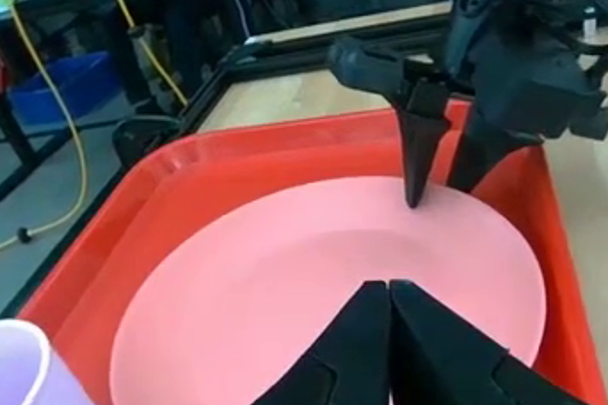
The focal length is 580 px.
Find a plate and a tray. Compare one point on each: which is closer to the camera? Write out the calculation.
Plate: pixel (237, 302), depth ≈ 36.9 cm
Tray: pixel (214, 171), depth ≈ 54.2 cm
Depths: 36.9 < 54.2
Closer to the camera: plate
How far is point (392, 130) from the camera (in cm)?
50.5
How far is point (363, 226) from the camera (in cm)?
41.0
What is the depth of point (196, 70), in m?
2.497
